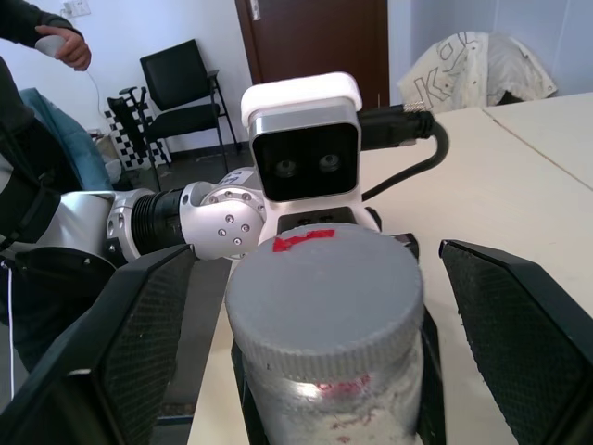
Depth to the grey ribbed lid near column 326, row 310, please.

3.1 inches.

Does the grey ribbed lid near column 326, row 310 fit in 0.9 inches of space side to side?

Nope.

